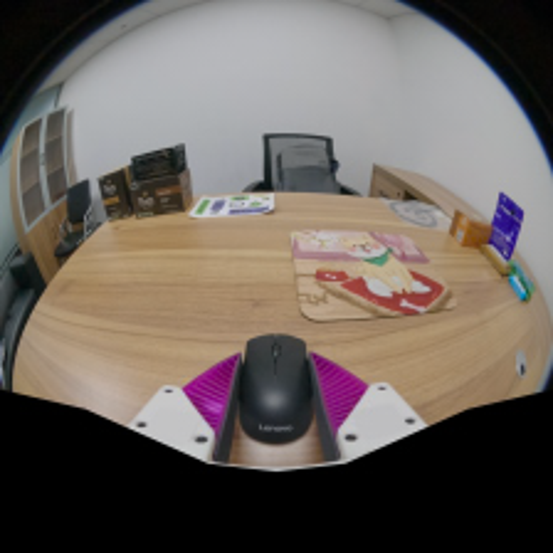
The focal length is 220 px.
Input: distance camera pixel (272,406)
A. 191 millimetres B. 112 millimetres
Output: B
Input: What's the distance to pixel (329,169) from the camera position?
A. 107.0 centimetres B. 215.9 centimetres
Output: A
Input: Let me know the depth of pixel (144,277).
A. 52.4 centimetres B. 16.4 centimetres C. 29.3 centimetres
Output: C
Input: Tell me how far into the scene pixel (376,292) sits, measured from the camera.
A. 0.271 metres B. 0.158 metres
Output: A
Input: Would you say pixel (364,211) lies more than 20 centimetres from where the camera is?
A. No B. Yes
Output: B
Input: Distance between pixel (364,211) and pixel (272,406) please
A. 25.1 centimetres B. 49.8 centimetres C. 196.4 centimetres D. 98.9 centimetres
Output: B
